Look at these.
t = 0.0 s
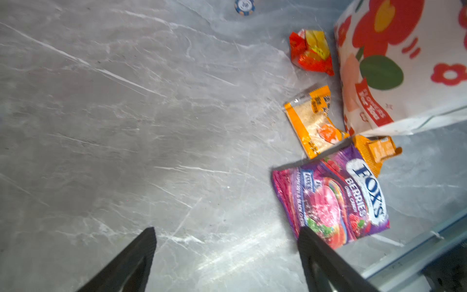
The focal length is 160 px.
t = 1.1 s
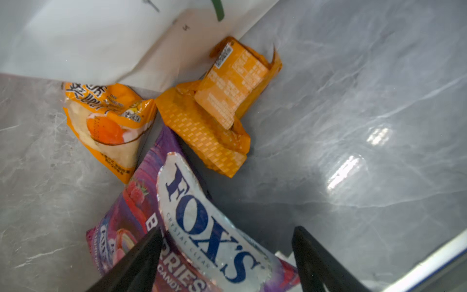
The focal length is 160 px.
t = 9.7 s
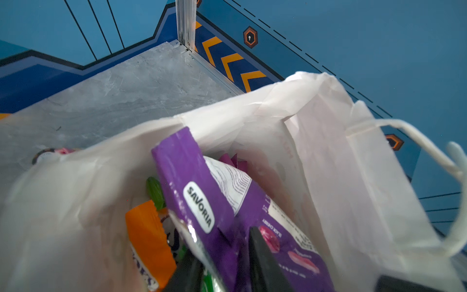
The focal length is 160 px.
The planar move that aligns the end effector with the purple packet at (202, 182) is one centimetre left and four centimetres up.
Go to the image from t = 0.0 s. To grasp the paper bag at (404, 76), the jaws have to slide right.
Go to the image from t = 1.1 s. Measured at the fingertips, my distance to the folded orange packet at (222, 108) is seven centimetres.
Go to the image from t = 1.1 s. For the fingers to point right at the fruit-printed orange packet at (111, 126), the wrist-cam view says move up.
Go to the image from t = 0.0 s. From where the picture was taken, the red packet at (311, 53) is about twenty-seven centimetres away.
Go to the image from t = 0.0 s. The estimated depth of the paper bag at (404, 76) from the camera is eighteen centimetres.
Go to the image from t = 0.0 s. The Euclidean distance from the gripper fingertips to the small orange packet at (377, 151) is thirty-one centimetres.
